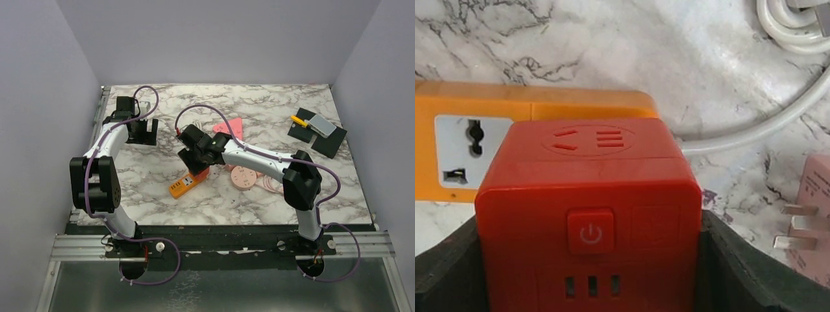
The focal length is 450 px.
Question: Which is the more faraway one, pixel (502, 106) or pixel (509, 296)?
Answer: pixel (502, 106)

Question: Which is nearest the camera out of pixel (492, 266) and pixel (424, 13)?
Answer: pixel (492, 266)

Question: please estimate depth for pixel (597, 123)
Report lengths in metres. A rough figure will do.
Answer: 0.16

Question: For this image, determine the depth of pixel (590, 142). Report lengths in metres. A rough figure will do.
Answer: 0.14

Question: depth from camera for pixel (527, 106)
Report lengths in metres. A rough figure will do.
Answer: 0.19

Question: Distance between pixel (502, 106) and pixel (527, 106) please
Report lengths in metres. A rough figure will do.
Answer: 0.01

